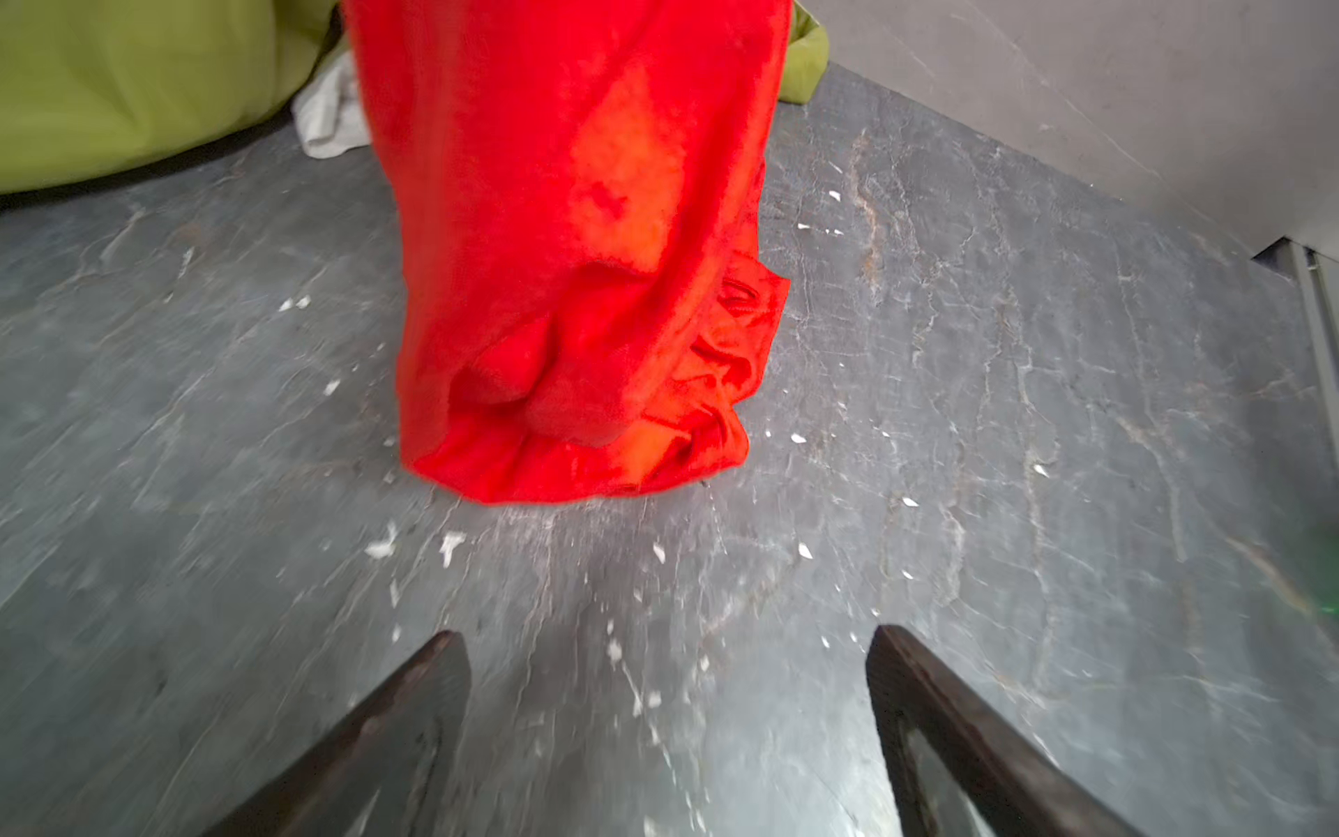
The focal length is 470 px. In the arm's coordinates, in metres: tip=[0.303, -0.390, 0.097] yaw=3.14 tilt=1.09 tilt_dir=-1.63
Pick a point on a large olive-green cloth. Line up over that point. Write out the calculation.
Large olive-green cloth: pixel (127, 79)
Spot straight below the gripper: (641, 707)
Gap right in the picture ≈ -0.252 m
Gap up in the picture ≈ 0.232 m
Picture right, in the arm's axes = (cos(yaw), sin(yaw)) = (cos(3.14), sin(3.14)) = (-1.000, 0.002)
Picture up, in the arm's axes = (-sin(yaw), cos(yaw)) = (-0.002, -1.000)
Move = gap right × picture right + gap up × picture up = -0.252 × (-1.000, 0.002) + 0.232 × (-0.002, -1.000) = (0.252, -0.233) m
New position = tip + move = (0.303, -0.390) + (0.252, -0.233) = (0.555, -0.623) m
Distance to move = √(0.252² + (-0.233)²) = 0.343 m
Lined up already (within 0.02 m)? 0.343 ≥ 0.02, so no
